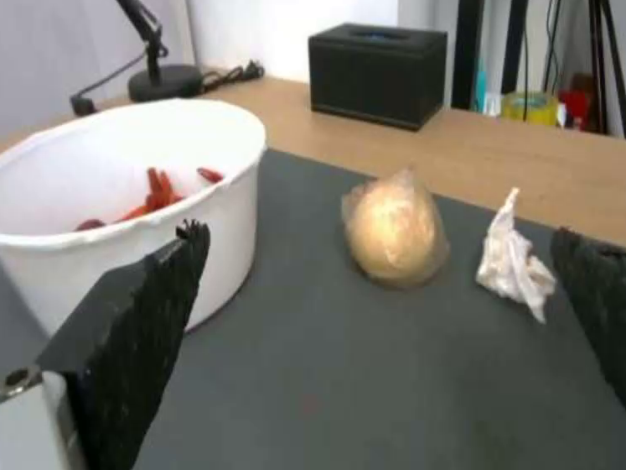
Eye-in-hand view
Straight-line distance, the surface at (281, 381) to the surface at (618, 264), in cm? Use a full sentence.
The vector from the surface at (281, 381) to the surface at (618, 264) has a length of 23.8 cm.
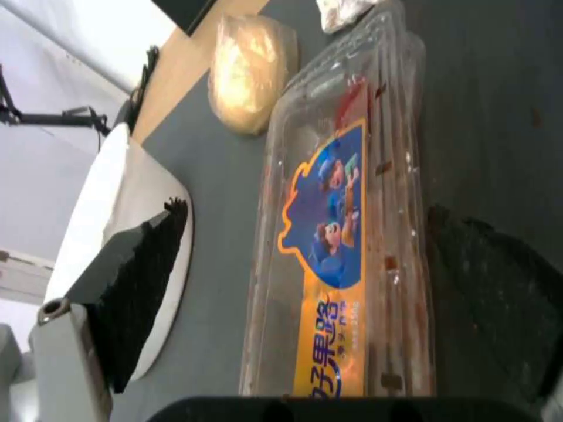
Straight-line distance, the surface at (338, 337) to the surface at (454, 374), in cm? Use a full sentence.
The vector from the surface at (338, 337) to the surface at (454, 374) has a length of 5.2 cm.
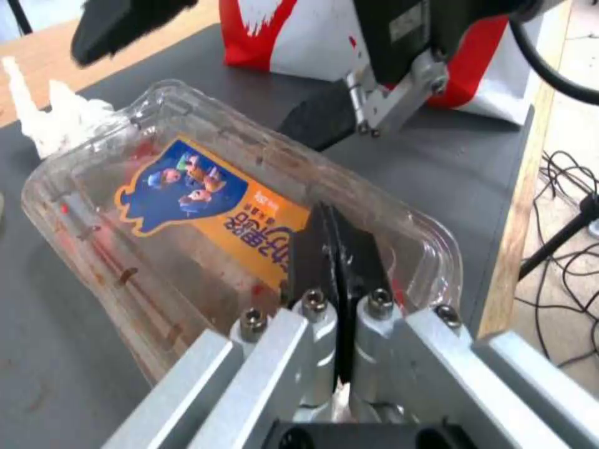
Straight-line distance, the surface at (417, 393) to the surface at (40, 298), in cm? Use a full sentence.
The vector from the surface at (417, 393) to the surface at (40, 298) has a length of 18.6 cm.
